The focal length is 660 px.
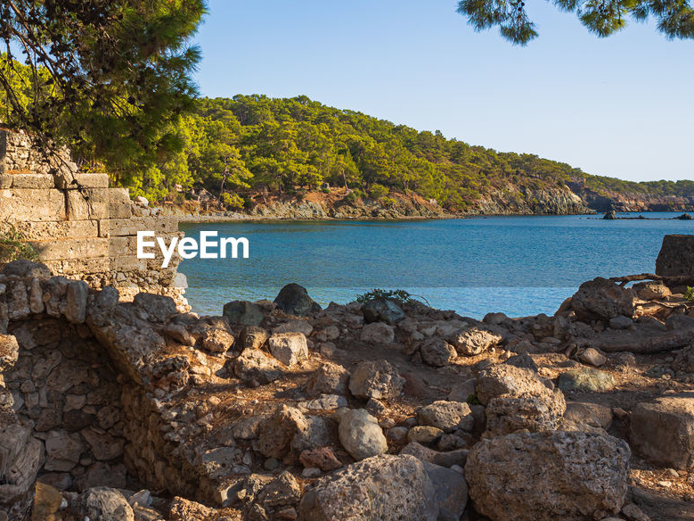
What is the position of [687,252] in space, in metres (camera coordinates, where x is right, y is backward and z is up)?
(4.41, -9.13, 0.11)

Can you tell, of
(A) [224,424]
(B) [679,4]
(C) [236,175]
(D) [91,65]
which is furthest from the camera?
(C) [236,175]

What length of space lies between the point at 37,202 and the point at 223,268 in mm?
20466

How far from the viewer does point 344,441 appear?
432 cm

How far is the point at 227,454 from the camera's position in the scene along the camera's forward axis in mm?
4666

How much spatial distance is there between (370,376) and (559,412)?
4.43 feet

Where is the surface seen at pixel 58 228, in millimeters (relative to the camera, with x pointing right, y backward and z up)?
(-4620, -10117, 503)

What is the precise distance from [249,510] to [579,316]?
495 centimetres

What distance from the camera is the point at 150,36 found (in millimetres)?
6343

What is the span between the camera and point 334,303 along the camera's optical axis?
7851mm

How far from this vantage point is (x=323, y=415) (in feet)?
15.5

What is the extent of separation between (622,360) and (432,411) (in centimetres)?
251

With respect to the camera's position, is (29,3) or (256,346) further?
(29,3)

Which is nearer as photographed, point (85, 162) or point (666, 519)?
point (666, 519)

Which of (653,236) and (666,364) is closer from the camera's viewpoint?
(666,364)

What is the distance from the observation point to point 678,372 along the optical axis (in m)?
5.86

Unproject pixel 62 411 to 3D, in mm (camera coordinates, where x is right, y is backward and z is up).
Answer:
(-2781, -6226, -1477)

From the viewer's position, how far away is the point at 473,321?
7.27 meters

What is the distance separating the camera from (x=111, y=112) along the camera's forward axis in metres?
7.26

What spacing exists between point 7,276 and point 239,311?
2234 millimetres

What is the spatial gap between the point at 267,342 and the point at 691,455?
11.0ft

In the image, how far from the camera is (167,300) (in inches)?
250

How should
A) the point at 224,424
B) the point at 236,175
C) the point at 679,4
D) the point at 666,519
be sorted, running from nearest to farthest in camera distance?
the point at 666,519
the point at 224,424
the point at 679,4
the point at 236,175
